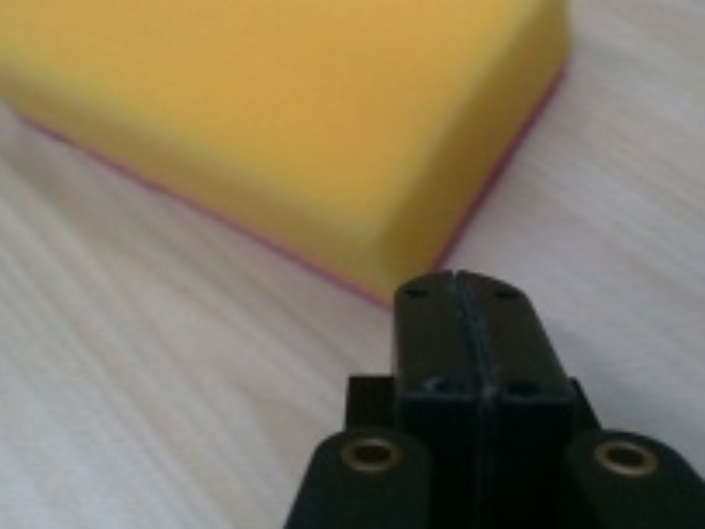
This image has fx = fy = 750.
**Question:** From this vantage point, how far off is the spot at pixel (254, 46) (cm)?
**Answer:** 13.8

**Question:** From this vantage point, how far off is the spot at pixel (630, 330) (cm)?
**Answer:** 13.3

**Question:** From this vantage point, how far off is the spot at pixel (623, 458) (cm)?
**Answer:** 7.0

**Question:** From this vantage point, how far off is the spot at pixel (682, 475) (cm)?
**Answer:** 6.5

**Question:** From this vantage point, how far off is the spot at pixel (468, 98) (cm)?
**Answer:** 12.6

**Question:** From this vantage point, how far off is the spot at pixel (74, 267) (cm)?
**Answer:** 16.1

